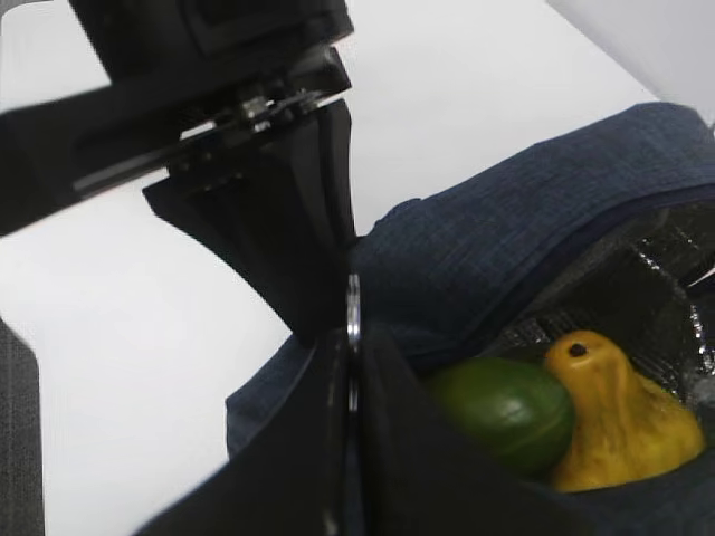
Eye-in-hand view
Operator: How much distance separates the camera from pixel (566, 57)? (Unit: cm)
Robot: 63.7 centimeters
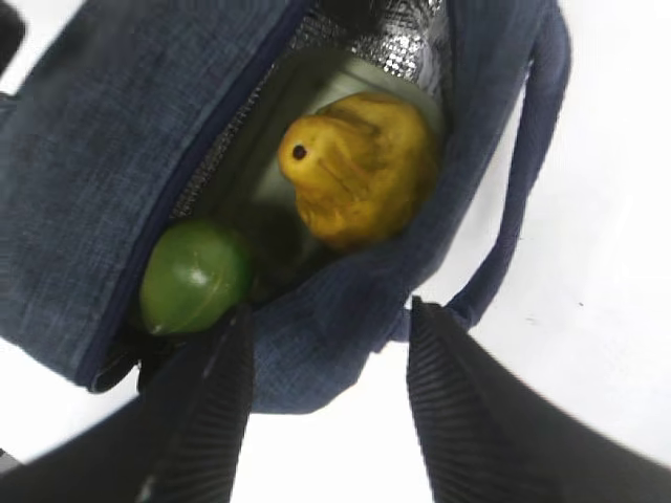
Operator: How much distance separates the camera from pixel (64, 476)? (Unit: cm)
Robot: 6.0 centimeters
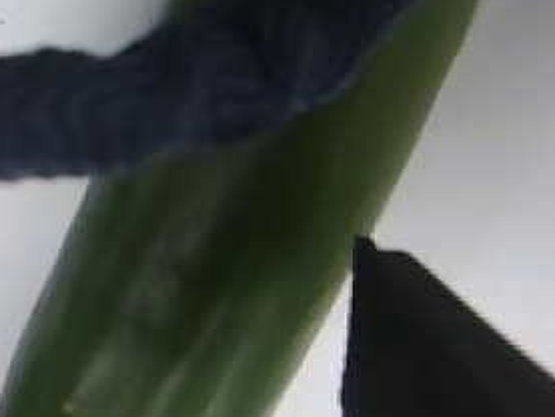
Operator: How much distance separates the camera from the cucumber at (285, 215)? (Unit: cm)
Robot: 14.1 centimeters
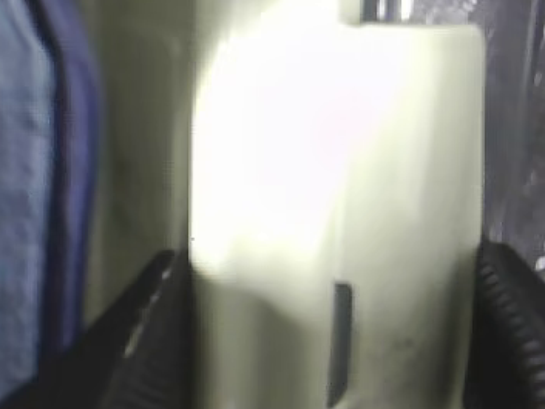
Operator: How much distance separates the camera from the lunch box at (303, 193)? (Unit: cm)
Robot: 9.0 centimeters
